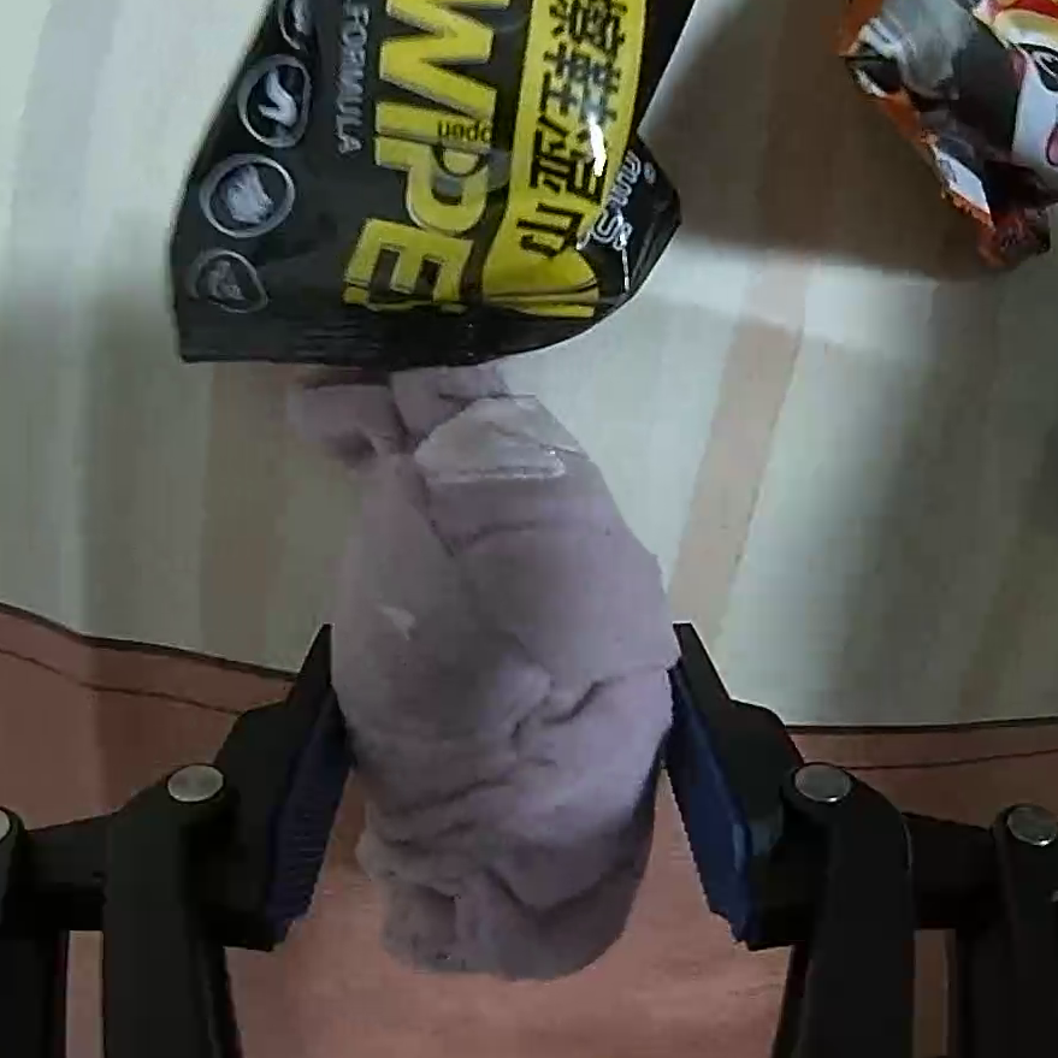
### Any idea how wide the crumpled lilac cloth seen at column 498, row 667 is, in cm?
4.5cm

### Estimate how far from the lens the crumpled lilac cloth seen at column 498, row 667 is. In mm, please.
84mm

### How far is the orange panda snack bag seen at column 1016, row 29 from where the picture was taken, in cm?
6.5cm

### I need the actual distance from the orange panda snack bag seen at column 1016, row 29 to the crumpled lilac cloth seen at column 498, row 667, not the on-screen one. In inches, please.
4.1in

